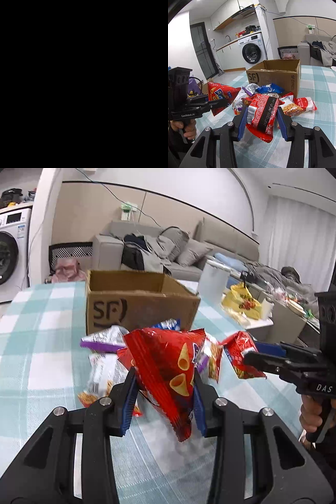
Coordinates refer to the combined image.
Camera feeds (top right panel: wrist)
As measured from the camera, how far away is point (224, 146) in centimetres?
4.8

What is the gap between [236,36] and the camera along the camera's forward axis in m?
2.317

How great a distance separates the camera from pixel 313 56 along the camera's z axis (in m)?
0.890

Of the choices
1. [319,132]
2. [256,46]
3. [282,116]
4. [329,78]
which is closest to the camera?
[319,132]

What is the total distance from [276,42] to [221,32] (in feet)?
7.781

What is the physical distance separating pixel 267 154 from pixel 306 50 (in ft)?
4.406

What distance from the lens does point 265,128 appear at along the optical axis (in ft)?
0.337

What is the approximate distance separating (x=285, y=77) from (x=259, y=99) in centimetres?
13.8

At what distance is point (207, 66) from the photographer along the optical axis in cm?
255.8

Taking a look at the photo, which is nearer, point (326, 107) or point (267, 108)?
point (267, 108)

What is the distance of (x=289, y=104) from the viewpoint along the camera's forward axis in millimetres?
185

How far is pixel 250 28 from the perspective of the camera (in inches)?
67.96

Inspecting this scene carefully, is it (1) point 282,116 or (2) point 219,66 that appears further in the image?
(2) point 219,66

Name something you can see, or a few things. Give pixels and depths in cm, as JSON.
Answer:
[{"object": "checked tablecloth", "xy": [323, 103], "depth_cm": 18.6}, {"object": "black date strip", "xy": [263, 113], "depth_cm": 11.7}]

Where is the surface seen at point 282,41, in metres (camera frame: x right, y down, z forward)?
(0.803, -1.181, 1.841)

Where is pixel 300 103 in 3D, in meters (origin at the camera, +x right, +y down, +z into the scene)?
(0.145, 0.059, 0.203)

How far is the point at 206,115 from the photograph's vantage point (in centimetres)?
33.4

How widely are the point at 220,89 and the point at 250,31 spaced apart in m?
2.095
